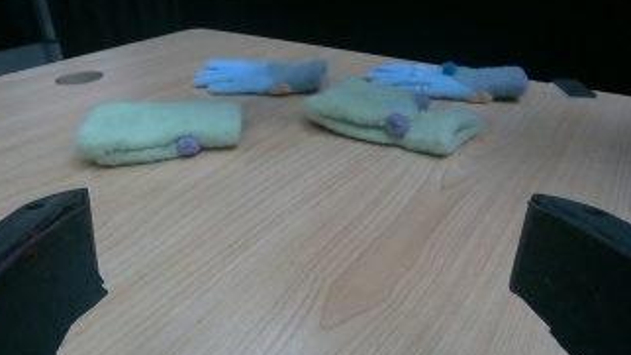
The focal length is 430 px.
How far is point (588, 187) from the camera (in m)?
0.246
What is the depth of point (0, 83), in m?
0.450
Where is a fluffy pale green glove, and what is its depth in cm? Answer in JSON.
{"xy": [379, 114], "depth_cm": 29.3}
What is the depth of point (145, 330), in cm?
16.6
